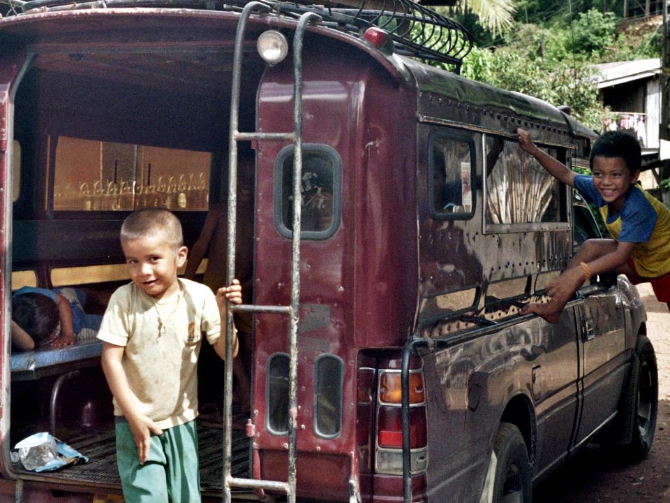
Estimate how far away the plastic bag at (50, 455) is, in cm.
412.1
